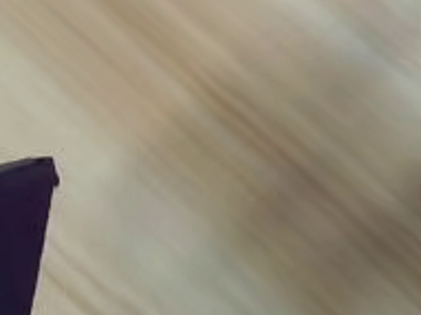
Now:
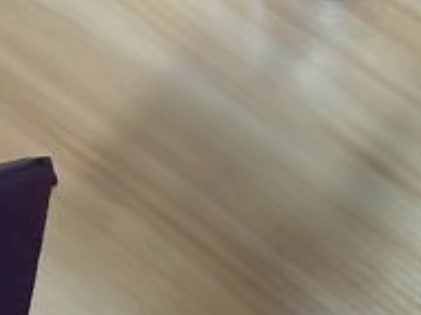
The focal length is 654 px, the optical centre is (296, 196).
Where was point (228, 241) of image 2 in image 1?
[365, 201]
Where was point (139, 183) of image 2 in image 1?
[279, 134]
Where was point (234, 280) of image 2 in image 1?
[369, 243]
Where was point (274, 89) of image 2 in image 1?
out of view
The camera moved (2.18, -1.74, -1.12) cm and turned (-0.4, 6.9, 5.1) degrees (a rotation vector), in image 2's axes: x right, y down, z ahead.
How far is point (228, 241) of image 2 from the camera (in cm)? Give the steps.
Match in image 1: (365, 201)
Lens distortion: small
With the camera's turn undone = (365, 201) rotated by (0.4, -6.9, -5.1) degrees = (286, 194)
Disparity in x = 286 - 228 = 58 px
Pixels from centre = 286 - 296 = -10 px
Depth = (focal length * move right - pixels from centre * move ahead) / disparity = (654 * 2.18 - (-10) * (-1.12)) / 58 = (1425.72 - 11.2) / 58 = 1414.52 / 58 = 24.4 cm
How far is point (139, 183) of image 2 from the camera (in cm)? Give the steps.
Match in image 1: (279, 134)
Lens distortion: small
With the camera's turn undone = (279, 134) rotated by (0.4, -6.9, -5.1) degrees = (194, 134)
Disparity in x = 194 - 139 = 55 px
Pixels from centre = 194 - 296 = -102 px
Depth = (focal length * move right - pixels from centre * move ahead) / disparity = (654 * 2.18 - (-102) * (-1.12)) / 55 = (1425.72 - 114.24) / 55 = 1311.48 / 55 = 23.8 cm
